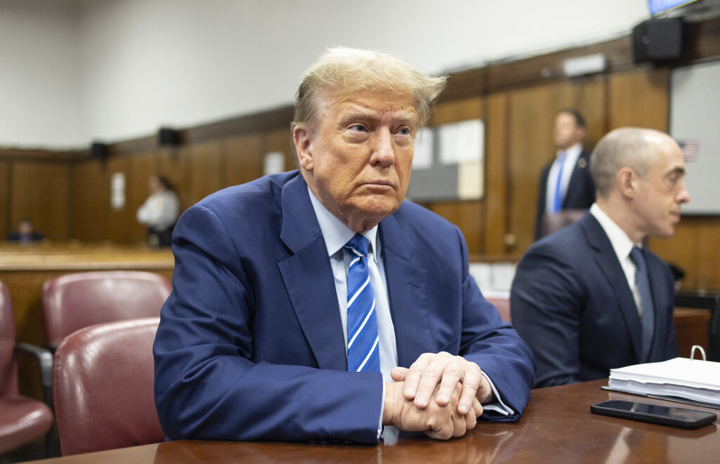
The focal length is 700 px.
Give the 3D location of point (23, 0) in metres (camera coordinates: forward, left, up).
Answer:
(14.20, 6.84, 4.71)

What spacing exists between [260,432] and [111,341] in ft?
2.19

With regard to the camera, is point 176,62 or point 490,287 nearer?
point 490,287

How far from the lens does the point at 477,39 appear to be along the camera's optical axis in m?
7.17

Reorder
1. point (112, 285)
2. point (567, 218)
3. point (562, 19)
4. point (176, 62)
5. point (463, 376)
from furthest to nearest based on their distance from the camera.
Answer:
1. point (176, 62)
2. point (562, 19)
3. point (567, 218)
4. point (112, 285)
5. point (463, 376)

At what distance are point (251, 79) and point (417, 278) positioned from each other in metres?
9.22

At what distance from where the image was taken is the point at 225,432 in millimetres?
1162

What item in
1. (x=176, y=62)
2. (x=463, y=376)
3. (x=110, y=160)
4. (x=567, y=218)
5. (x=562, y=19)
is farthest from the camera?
(x=110, y=160)

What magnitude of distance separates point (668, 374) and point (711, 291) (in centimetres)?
440

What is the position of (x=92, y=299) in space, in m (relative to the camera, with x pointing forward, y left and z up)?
(3.04, 1.17, -0.30)

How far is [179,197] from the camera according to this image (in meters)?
11.8

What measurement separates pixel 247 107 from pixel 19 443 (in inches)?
331

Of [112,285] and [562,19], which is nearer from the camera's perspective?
[112,285]

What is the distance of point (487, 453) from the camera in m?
1.04

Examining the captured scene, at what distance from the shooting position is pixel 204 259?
137 centimetres

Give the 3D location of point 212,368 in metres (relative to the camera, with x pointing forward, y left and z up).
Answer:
(1.23, 0.26, -0.24)

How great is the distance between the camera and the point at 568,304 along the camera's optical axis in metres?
2.20

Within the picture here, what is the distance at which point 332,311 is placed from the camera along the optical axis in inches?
56.3

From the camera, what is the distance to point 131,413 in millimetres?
1603

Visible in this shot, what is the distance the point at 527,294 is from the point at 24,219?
14281 millimetres

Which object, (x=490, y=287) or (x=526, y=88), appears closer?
(x=490, y=287)

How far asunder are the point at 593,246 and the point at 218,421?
5.11ft
